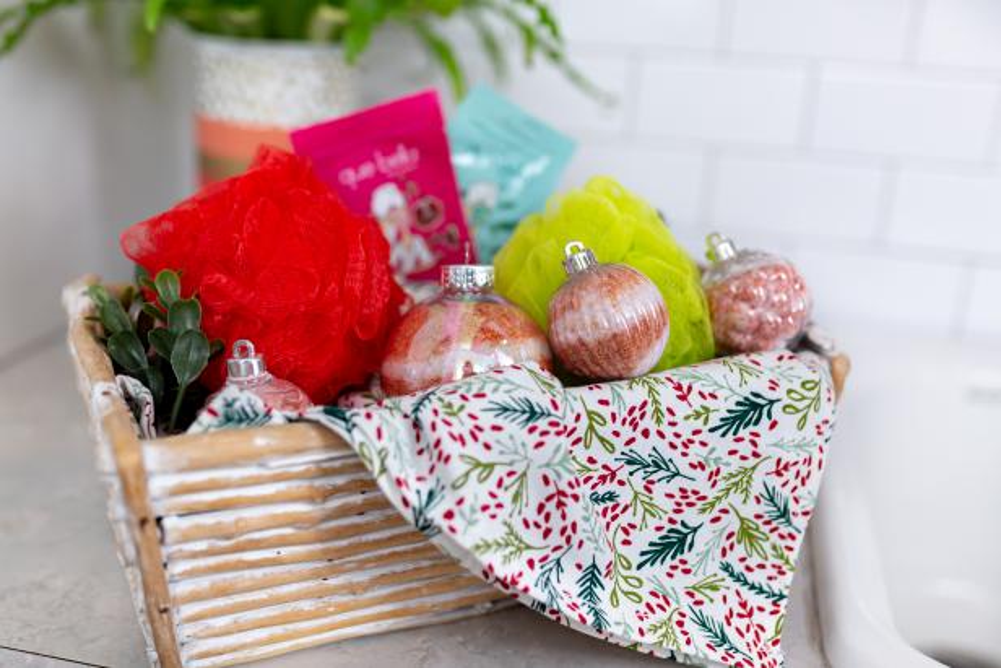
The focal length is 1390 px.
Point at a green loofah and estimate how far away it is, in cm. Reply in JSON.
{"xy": [610, 244], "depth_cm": 76.6}
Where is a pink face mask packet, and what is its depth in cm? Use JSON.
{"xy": [395, 179], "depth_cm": 85.0}
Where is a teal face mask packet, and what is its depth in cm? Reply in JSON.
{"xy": [502, 164], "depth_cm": 92.5}
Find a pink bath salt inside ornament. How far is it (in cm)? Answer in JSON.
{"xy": [460, 335], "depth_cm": 69.5}
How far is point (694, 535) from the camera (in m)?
0.682
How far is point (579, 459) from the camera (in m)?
0.657
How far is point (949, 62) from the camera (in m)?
0.954
